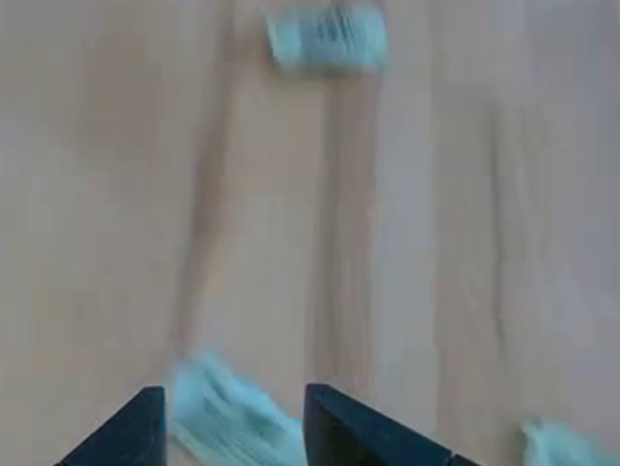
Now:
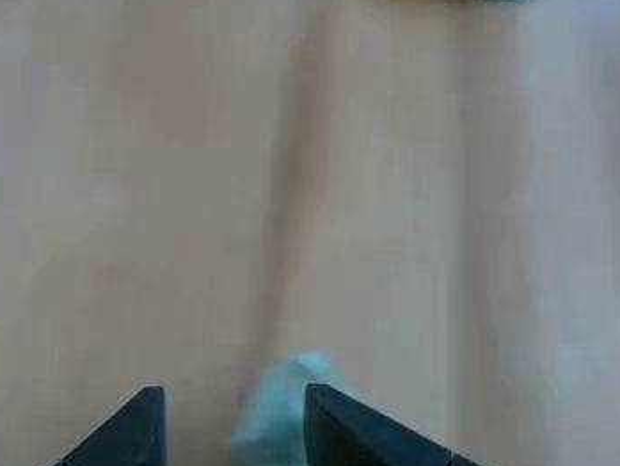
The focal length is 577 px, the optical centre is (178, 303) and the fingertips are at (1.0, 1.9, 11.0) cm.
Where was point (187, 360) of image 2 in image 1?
[125, 363]
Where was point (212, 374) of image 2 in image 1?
[142, 373]
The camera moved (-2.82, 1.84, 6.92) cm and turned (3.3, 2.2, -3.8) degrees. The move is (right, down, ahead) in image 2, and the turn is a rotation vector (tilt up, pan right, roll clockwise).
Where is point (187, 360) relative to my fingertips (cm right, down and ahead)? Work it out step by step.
In image 1: (125, 363)
Lens distortion: small
Corrected for the turn = (125, 363) rotated by (-3.3, -2.2, 3.8) degrees = (97, 393)
Disparity in x = 97 - 187 = -90 px
Pixels from centre = 97 - 178 = -81 px
Depth = (focal length × move right - pixels from centre × move ahead) / disparity = (577 × (-2.82) - (-81) × 6.92) / (-90) = (-1627.14 - (-560.52)) / (-90) = -1066.62 / (-90) = 11.9 cm
Right of the camera = (x - centre x) × depth / focal length = (187 - 178) × 11.9 / 577 = 0.2 cm
Down from the camera = (y - centre y) × depth / focal length = (360 - 303) × 11.9 / 577 = 1.2 cm
Offset = (right, down, depth) - fingertips = (0.2, 1.2, 11.9) - (1.0, 1.9, 11.0) = (-0.8, -0.7, 0.9) cm
Between the fingers? maybe
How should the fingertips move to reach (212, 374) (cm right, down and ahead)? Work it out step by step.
In image 1: (142, 373)
Lens distortion: small
Corrected for the turn = (142, 373) rotated by (-3.3, -2.2, 3.8) degrees = (114, 404)
Disparity in x = 114 - 212 = -98 px
Pixels from centre = 114 - 178 = -64 px
Depth = (focal length × move right - pixels from centre × move ahead) / disparity = (577 × (-2.82) - (-64) × 6.92) / (-98) = (-1627.14 - (-442.88)) / (-98) = -1184.26 / (-98) = 12.1 cm
Right of the camera = (x - centre x) × depth / focal length = (212 - 178) × 12.1 / 577 = 0.7 cm
Down from the camera = (y - centre y) × depth / focal length = (374 - 303) × 12.1 / 577 = 1.5 cm
Offset = (right, down, depth) - fingertips = (0.7, 1.5, 12.1) - (1.0, 1.9, 11.0) = (-0.3, -0.4, 1.1) cm
Between the fingers? maybe
